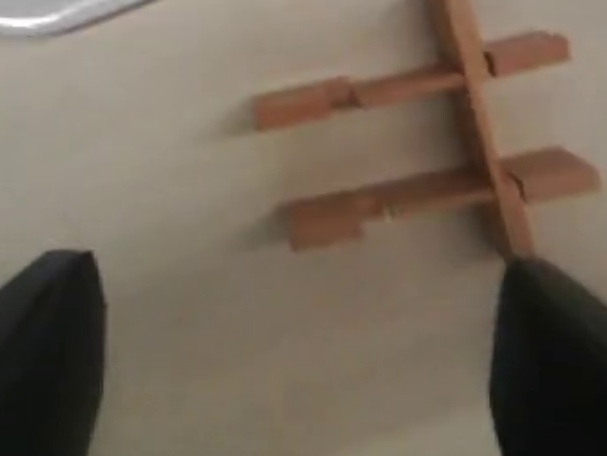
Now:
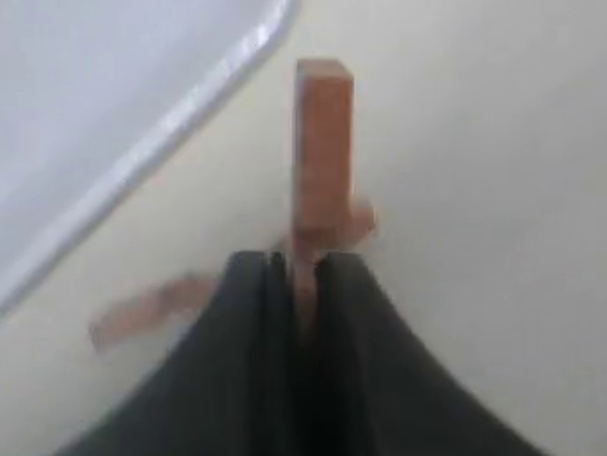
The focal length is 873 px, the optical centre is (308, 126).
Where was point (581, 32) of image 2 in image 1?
out of view
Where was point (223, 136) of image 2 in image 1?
out of view
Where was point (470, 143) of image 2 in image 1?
out of view
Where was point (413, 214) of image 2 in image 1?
out of view
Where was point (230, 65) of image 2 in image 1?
out of view
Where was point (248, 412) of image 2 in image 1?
on the gripper
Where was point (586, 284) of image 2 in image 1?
out of view
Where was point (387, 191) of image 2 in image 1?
out of view
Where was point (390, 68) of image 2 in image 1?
out of view
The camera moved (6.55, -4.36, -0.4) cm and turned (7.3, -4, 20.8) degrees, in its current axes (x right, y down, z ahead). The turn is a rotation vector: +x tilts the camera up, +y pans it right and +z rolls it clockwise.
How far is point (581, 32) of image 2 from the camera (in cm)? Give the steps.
Match in image 1: out of view, so can't triangulate
Estimated depth: about 22.4 cm
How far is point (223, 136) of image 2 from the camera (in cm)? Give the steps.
Match in image 1: out of view, so can't triangulate
Estimated depth: about 22.7 cm
